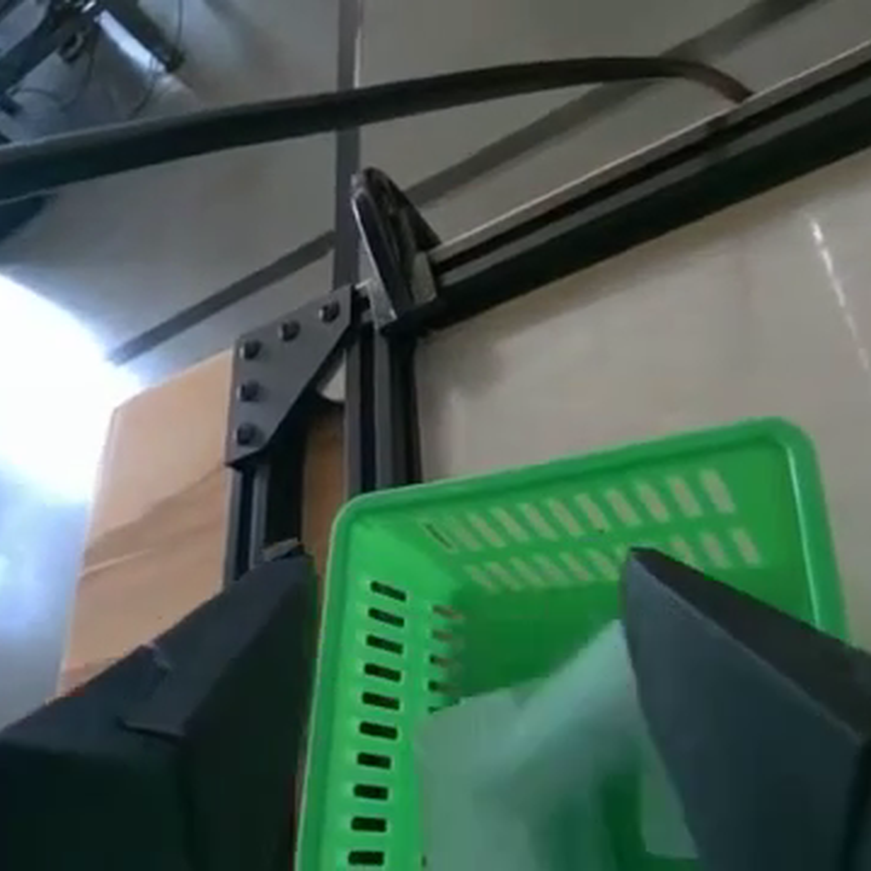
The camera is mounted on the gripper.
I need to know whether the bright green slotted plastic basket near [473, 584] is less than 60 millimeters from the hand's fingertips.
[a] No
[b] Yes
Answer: a
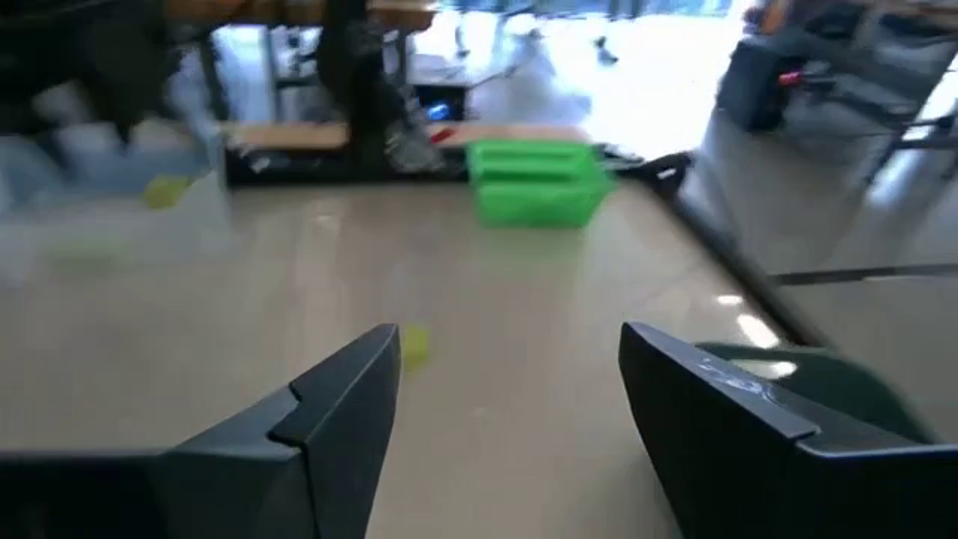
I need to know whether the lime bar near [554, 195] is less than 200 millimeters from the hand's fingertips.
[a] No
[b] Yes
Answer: a
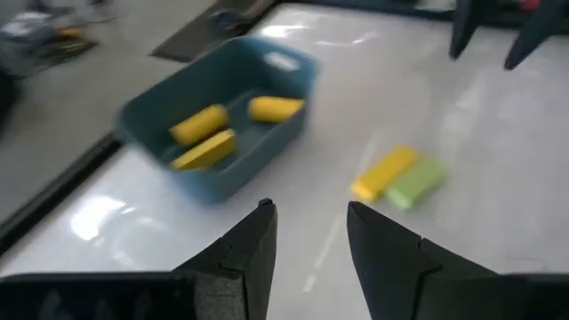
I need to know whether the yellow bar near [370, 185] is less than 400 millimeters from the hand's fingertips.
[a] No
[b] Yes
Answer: b
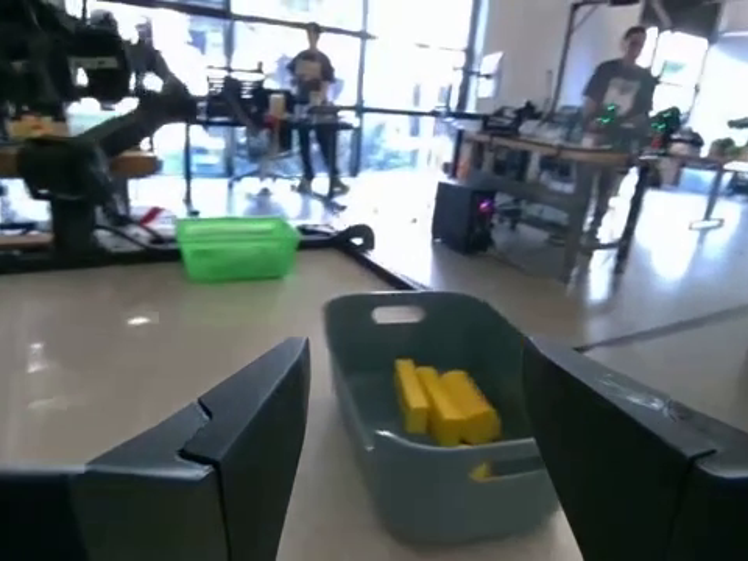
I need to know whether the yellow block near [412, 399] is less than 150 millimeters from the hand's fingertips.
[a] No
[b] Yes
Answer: a
